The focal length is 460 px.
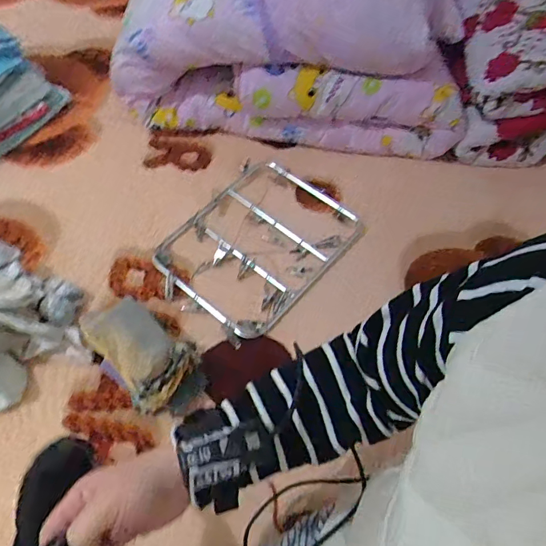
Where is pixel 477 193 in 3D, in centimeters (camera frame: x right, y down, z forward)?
(47.2, -18.4, 104.9)

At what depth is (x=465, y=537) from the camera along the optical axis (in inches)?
8.77

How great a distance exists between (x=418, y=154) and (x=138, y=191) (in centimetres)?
60.3

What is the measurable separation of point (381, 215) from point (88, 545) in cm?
92.9

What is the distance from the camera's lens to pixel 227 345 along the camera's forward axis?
0.725 metres

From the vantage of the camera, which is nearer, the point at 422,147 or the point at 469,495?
the point at 469,495

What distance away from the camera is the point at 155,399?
2.016ft

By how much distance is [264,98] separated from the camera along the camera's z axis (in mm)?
895

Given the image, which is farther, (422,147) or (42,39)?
(42,39)

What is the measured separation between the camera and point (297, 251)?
83.5 cm

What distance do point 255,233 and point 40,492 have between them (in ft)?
1.832

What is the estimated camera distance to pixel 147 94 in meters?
0.953

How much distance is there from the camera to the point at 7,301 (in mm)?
649

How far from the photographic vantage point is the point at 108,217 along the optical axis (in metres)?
0.868

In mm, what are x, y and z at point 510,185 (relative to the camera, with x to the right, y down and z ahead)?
(536, -198, 1029)

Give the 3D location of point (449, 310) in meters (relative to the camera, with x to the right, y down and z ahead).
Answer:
(0.122, 0.026, 0.315)

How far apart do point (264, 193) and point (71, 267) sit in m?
0.385

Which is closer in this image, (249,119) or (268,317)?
(268,317)

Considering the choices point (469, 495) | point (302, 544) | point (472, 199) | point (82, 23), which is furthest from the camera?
point (82, 23)

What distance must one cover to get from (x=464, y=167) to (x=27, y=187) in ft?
2.978

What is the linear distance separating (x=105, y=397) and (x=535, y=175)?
3.211 ft

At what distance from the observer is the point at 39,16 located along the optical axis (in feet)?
4.170

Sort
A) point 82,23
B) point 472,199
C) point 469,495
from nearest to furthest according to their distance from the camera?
point 469,495
point 472,199
point 82,23
